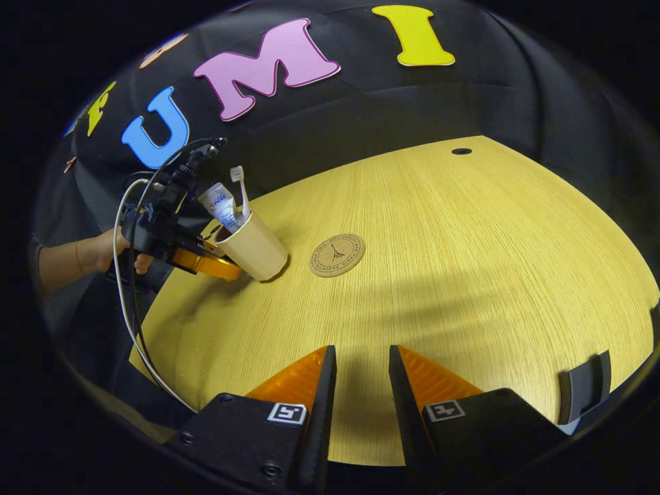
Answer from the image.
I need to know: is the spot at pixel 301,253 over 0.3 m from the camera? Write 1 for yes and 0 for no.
1

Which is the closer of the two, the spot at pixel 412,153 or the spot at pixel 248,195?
spot at pixel 412,153

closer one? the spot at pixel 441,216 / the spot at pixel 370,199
spot at pixel 441,216

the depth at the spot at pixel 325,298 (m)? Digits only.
0.284

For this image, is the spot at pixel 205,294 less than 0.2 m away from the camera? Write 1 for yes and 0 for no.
0

